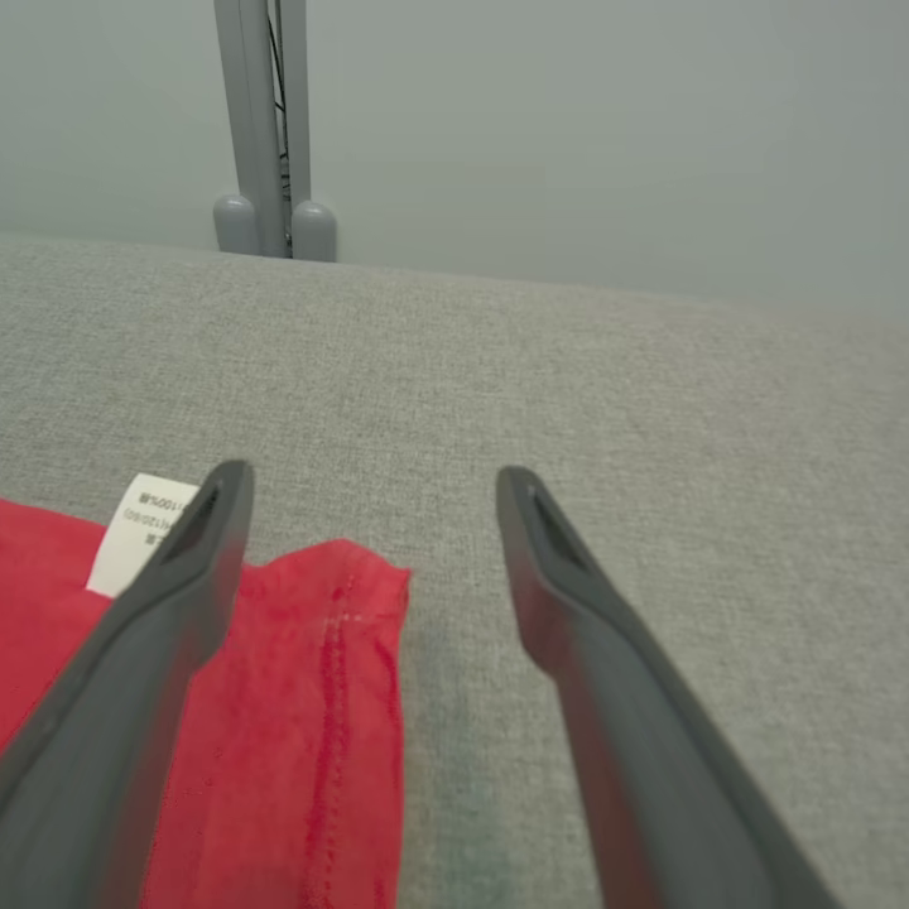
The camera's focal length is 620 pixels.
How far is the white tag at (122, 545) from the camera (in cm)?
16.2
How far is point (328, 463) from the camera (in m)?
0.185
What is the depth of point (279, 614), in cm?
13.7
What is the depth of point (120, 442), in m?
0.186
